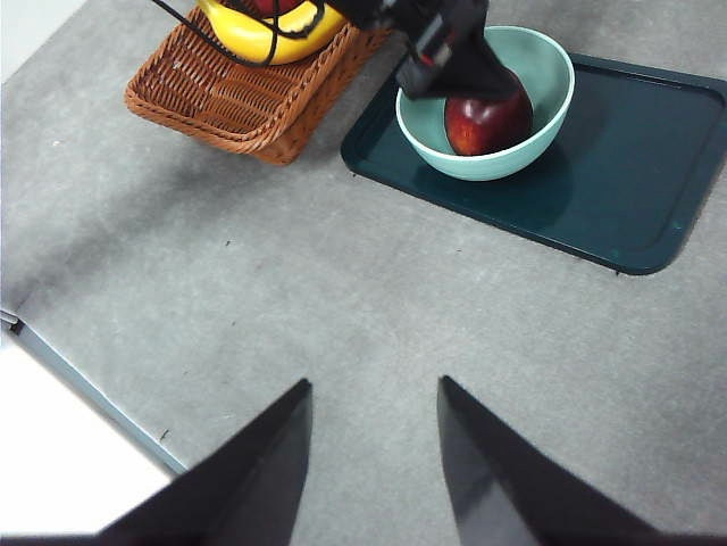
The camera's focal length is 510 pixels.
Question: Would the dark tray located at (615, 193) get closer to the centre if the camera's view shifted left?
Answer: no

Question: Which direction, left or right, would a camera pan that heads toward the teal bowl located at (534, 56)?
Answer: right

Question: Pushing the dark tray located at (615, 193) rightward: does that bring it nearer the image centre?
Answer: no

